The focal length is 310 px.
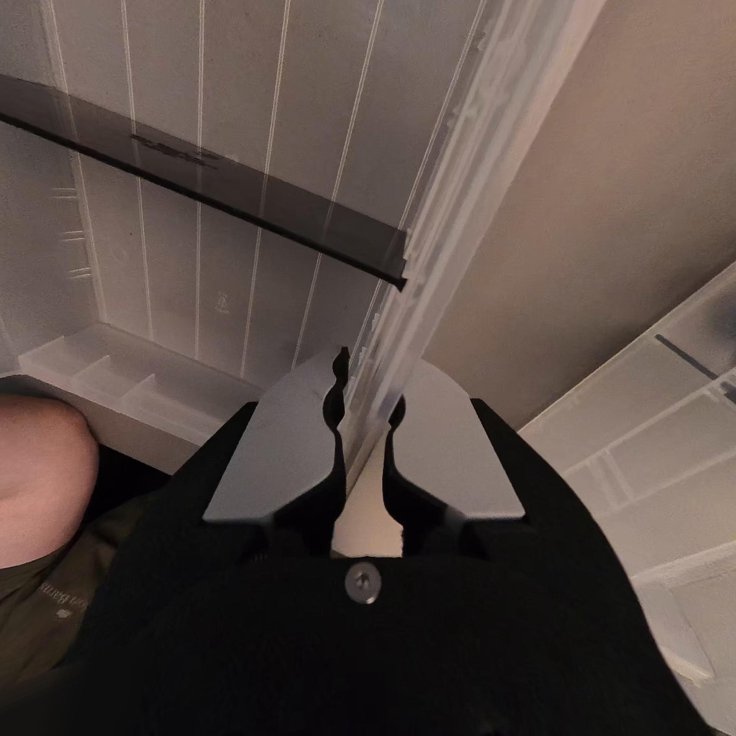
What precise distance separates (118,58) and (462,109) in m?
0.153

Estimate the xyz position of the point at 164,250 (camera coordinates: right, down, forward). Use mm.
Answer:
(-119, -69, 181)

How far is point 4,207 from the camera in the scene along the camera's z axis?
14.7 centimetres

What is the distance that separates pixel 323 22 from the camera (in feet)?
0.386

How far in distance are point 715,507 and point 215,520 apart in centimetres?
12.9

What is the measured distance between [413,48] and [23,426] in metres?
0.370

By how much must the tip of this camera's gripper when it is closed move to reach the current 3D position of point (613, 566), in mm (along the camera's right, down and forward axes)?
(45, 43, -89)

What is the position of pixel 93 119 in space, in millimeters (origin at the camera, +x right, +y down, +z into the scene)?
(-116, -105, 131)

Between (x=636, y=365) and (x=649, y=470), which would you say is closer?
(x=649, y=470)

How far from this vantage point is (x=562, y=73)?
0.295 feet

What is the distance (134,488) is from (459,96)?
593 mm

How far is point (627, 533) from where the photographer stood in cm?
10.1

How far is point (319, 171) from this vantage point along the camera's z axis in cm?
14.4

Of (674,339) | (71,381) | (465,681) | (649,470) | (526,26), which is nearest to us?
(465,681)

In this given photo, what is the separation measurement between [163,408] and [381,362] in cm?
17.4

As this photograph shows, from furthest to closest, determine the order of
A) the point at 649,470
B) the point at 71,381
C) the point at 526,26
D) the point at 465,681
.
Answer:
the point at 71,381 → the point at 649,470 → the point at 526,26 → the point at 465,681

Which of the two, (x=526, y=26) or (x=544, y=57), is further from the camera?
(x=526, y=26)

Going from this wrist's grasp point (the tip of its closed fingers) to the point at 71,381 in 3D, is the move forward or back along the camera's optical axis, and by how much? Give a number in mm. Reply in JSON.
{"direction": "forward", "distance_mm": 42}

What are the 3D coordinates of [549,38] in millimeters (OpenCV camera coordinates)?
(30, -54, 51)

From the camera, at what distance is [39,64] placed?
0.143m

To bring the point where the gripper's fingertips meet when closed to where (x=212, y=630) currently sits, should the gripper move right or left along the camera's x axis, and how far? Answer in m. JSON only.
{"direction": "left", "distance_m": 0.022}

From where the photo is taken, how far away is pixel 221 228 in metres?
0.167

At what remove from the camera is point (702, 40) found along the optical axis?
0.101 meters

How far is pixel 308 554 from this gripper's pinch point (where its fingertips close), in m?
0.098

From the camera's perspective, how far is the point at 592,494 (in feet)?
0.397

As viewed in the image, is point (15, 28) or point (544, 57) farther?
point (15, 28)

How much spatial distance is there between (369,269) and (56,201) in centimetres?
19.4
